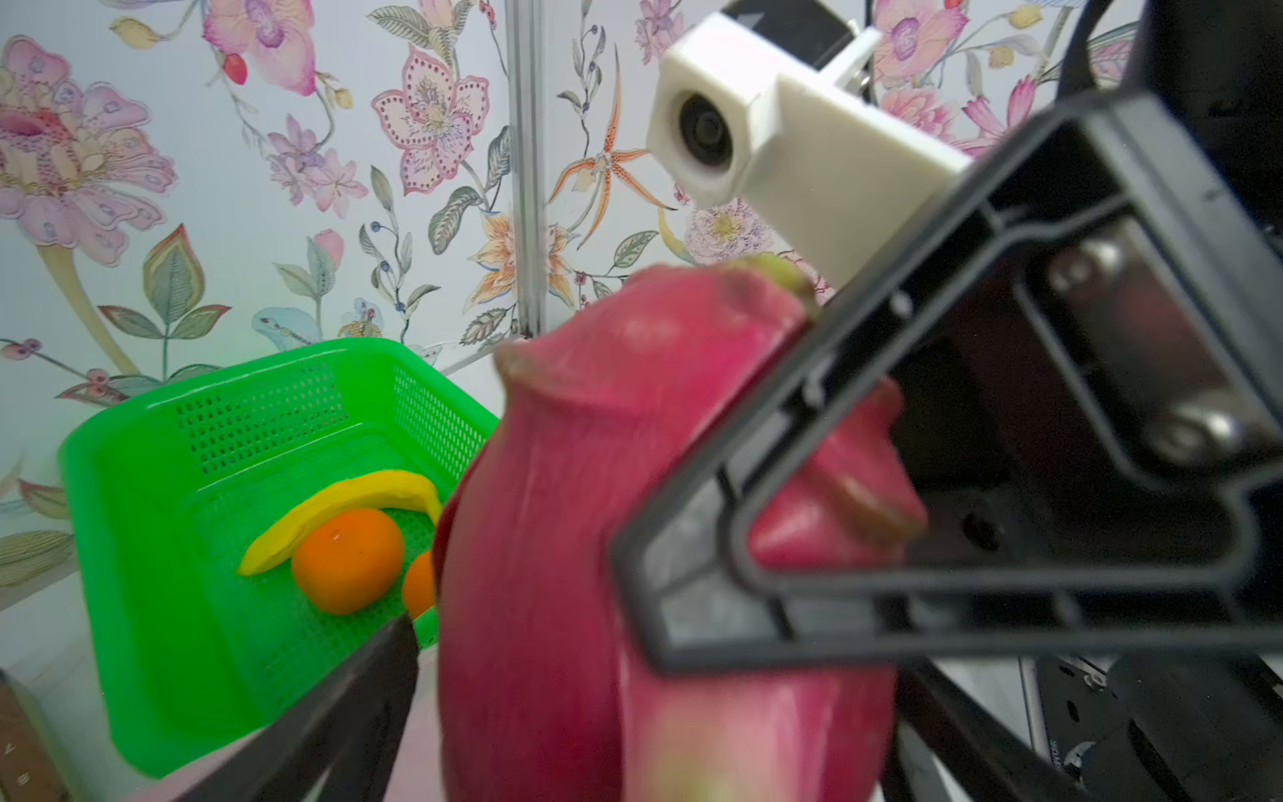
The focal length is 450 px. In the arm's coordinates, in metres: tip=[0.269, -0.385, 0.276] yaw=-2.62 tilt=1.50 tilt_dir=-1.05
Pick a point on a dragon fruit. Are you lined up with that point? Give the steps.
Dragon fruit: at (541, 530)
Spot straight below the gripper: (631, 650)
Gap right in the picture ≈ -0.016 m
Gap up in the picture ≈ -0.010 m (measured parallel to the ground, though from here the point appears above the landing spot)
Picture right, in the arm's axes = (cos(yaw), sin(yaw)) = (cos(-2.62), sin(-2.62)) = (-0.867, -0.498)
Picture up, in the arm's axes = (-sin(yaw), cos(yaw)) = (0.498, -0.867)
Move = gap right · picture right + gap up · picture up = -0.016 · (-0.867, -0.498) + (-0.010) · (0.498, -0.867) = (0.009, 0.017) m
New position = tip + move = (0.269, -0.385) + (0.009, 0.017) = (0.278, -0.368) m
Distance to move = √(0.009² + 0.017²) = 0.019 m
Lined up (within 0.02 m)? 0.019 < 0.02, so yes
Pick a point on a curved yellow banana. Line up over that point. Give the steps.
Curved yellow banana: at (385, 488)
Spot straight below the gripper: (631, 650)
Gap right in the picture ≈ -0.215 m
Gap up in the picture ≈ 0.271 m
Picture right, in the arm's axes = (cos(yaw), sin(yaw)) = (cos(-2.62), sin(-2.62)) = (-0.867, -0.498)
Picture up, in the arm's axes = (-sin(yaw), cos(yaw)) = (0.498, -0.867)
Move = gap right · picture right + gap up · picture up = -0.215 · (-0.867, -0.498) + 0.271 · (0.498, -0.867) = (0.321, -0.128) m
New position = tip + move = (0.269, -0.385) + (0.321, -0.128) = (0.590, -0.513) m
Distance to move = √(0.321² + (-0.128)²) = 0.346 m
Lined up already (within 0.02 m)? 0.346 ≥ 0.02, so no
